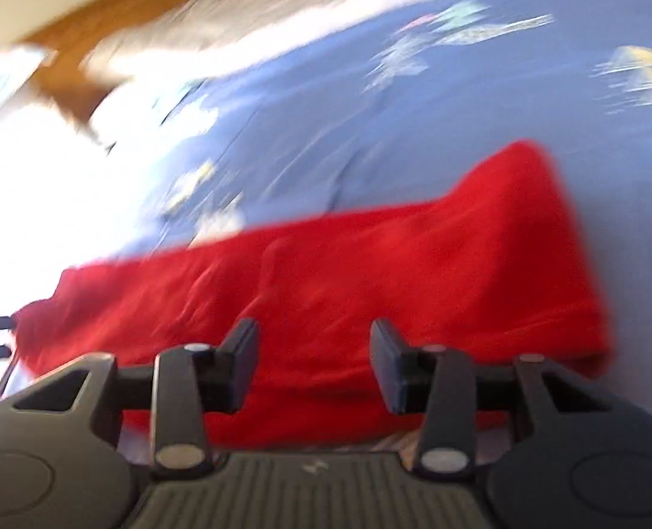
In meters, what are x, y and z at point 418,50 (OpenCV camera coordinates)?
(0.139, -0.312, 0.597)

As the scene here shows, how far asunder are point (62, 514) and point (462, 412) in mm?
63

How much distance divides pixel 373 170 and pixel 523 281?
0.25 metres

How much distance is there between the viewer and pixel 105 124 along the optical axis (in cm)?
107.6

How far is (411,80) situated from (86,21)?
1449 millimetres

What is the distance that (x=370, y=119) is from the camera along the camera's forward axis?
1.633 ft

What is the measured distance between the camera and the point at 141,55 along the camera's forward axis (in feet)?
3.84

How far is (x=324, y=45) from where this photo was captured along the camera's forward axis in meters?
0.83

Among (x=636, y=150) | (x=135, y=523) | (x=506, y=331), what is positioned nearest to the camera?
(x=135, y=523)

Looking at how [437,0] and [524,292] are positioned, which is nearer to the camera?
[524,292]

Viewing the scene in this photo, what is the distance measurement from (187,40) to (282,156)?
3.037 ft

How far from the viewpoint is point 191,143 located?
2.499 feet

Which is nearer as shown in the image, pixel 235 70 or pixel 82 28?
pixel 235 70

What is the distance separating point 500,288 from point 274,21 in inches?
39.71

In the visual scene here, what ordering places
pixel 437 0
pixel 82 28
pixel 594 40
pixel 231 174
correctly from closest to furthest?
pixel 594 40
pixel 231 174
pixel 437 0
pixel 82 28

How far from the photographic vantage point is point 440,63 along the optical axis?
1.743 feet

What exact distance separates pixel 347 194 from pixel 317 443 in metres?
0.25

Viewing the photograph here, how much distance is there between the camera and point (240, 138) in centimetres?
66.1

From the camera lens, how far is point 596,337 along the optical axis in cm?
14.9

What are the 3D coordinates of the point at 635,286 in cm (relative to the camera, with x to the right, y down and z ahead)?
(16.8, 1.6, 20.2)

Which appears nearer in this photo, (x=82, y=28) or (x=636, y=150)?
(x=636, y=150)

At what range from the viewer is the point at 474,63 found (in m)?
0.49

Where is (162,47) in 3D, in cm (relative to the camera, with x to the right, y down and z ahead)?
(-48.8, -63.9, 115.9)
